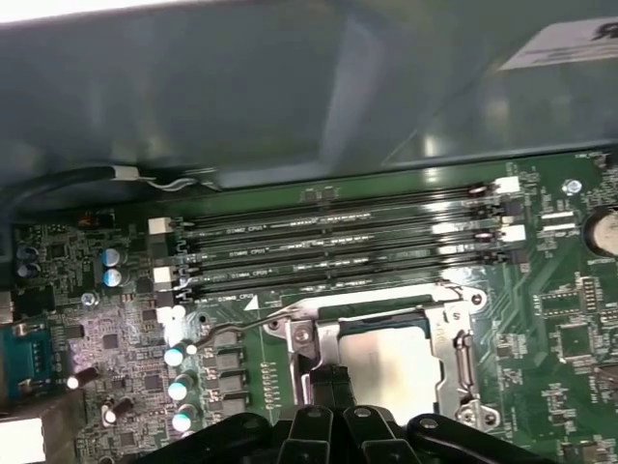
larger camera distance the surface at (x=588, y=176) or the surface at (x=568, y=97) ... The surface at (x=588, y=176)
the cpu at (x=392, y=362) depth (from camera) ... 0.168 meters
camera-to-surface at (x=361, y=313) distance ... 0.174 meters
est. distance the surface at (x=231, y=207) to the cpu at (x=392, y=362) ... 0.100 meters
